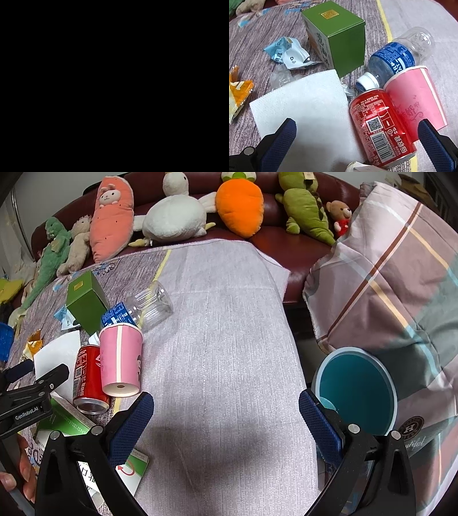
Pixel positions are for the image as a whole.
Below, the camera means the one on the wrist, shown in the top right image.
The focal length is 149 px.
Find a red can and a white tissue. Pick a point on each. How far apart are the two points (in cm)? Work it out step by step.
Red can: pixel (381, 128), depth ≈ 15.4 cm
White tissue: pixel (304, 125), depth ≈ 15.8 cm
Offset across the image ≈ 8.6 cm
Depth offset = 15.8 - 15.4 = 0.4 cm
Distance = sqrt(offset across the image^2 + depth offset^2) = sqrt(8.6^2 + 0.4^2) = 8.6 cm
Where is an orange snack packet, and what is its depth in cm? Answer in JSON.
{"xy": [231, 98], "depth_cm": 17.0}
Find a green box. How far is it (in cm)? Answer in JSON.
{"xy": [335, 38], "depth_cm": 18.2}
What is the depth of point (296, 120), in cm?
15.8
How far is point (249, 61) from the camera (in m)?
0.284
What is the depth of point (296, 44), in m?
0.247
